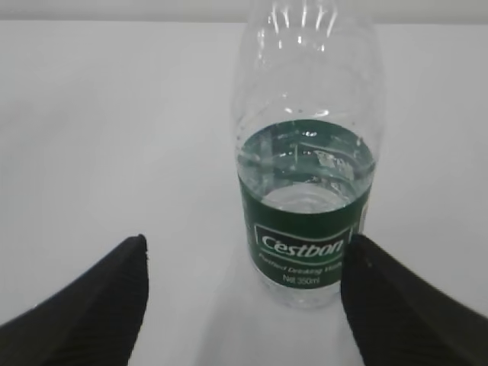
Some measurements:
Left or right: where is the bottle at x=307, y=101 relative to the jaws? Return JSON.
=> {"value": "right"}
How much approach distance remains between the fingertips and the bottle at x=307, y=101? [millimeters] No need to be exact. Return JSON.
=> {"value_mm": 214}
